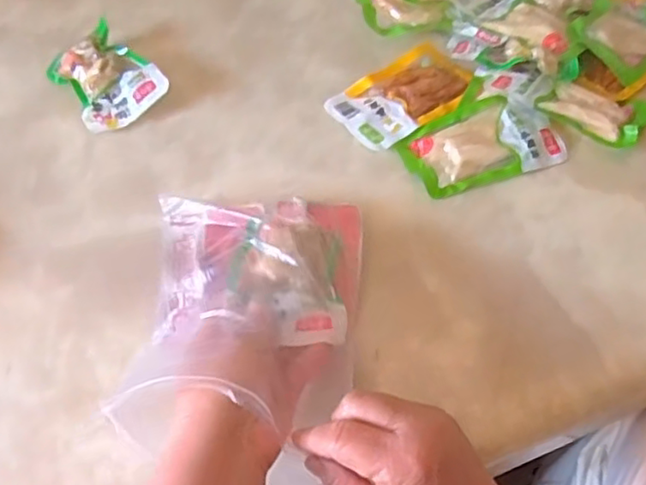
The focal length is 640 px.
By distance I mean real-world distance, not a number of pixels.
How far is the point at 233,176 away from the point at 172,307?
139mm

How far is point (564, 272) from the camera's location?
475 millimetres

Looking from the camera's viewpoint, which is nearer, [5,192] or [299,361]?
[299,361]

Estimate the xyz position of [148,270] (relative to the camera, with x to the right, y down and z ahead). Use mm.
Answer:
(-130, 22, 488)

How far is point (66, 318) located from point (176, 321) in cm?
8.6

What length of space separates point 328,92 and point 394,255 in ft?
0.632

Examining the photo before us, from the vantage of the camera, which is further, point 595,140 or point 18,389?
point 595,140

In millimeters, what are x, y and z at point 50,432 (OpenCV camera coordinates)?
(-178, 125, 420)

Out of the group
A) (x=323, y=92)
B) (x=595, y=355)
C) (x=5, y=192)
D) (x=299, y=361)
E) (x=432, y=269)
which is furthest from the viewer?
(x=323, y=92)

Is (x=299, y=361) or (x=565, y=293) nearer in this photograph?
(x=299, y=361)

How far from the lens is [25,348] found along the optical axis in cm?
45.8

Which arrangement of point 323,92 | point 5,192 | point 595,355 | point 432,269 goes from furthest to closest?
point 323,92, point 5,192, point 432,269, point 595,355

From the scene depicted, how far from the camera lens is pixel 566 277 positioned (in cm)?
47.4

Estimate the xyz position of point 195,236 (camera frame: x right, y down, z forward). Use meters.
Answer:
(-0.096, -0.003, 0.497)

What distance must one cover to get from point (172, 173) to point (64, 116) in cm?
12.4

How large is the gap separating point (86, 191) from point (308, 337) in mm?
257

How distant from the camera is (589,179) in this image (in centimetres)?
53.4

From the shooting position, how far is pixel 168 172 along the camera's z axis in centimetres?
55.6

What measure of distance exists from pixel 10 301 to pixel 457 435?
33.9cm

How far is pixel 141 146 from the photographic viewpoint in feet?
1.893

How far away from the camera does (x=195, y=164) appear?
1.844ft

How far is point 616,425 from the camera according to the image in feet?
1.708

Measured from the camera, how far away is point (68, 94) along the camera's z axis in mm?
607
